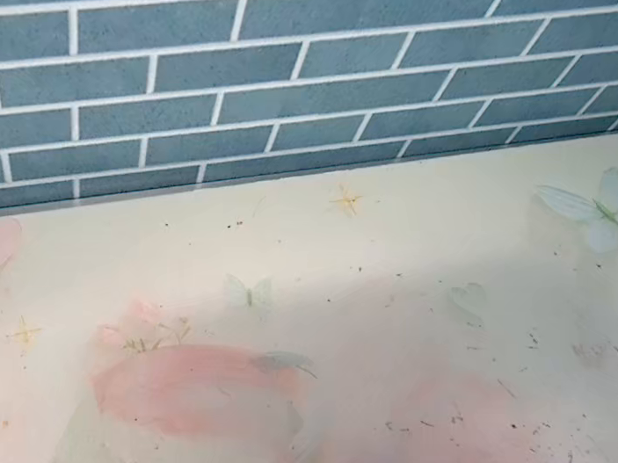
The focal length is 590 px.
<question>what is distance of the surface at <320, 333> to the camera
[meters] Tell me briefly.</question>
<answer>The surface at <320, 333> sits 0.524 m from the camera.</answer>
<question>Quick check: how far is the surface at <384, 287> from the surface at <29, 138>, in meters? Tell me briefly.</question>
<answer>The surface at <384, 287> and the surface at <29, 138> are 0.338 m apart.</answer>
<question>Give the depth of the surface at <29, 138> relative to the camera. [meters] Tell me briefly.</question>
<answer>The camera sees the surface at <29, 138> at a depth of 0.480 m.</answer>
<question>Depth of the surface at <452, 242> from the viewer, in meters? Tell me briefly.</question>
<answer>The estimated depth of the surface at <452, 242> from the camera is 0.627 m.</answer>
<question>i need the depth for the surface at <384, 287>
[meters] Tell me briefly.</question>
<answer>The surface at <384, 287> has a depth from the camera of 0.573 m.</answer>
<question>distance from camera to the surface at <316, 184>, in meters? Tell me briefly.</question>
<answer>The surface at <316, 184> has a depth from the camera of 0.622 m.</answer>
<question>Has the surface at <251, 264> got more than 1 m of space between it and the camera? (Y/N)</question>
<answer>N</answer>
